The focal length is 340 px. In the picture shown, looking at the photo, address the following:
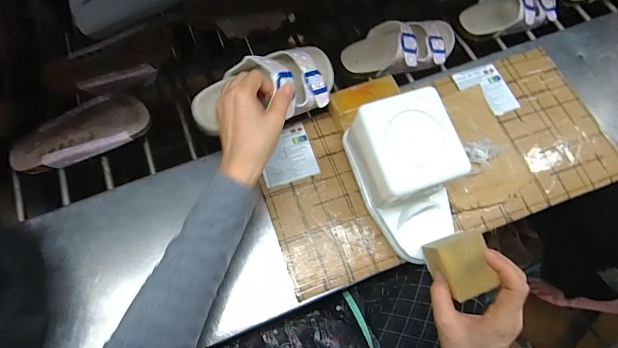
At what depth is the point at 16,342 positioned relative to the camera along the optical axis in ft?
1.159

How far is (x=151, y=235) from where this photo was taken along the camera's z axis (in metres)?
0.444

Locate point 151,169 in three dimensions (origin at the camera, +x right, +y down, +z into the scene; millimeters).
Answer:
(-242, -7, 518)

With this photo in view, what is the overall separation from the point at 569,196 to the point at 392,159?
291 millimetres

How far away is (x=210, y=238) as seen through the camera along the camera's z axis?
1.097 ft

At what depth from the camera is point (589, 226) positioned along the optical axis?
822 mm

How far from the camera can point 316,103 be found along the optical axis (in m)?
0.450

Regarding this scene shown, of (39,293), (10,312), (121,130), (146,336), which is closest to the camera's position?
(146,336)

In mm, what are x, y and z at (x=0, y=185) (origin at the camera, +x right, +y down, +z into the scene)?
(-469, 17, 514)

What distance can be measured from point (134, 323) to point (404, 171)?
11.89 inches

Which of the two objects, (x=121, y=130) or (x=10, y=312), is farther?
(x=121, y=130)

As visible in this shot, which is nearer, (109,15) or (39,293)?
(39,293)

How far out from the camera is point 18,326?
0.359 m

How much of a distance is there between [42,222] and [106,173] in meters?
0.106

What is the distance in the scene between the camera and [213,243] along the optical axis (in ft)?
1.097

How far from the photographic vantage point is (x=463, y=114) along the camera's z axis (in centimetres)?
49.9

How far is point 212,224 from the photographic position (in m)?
0.334

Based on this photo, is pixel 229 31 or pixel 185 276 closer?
pixel 185 276

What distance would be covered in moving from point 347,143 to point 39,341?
0.431 meters

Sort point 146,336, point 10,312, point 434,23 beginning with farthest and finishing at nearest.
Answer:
point 434,23
point 10,312
point 146,336

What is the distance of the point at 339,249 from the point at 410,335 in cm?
17.1

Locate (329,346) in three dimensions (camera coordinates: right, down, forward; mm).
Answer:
(27, 225, 441)

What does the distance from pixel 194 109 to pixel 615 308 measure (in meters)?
1.057
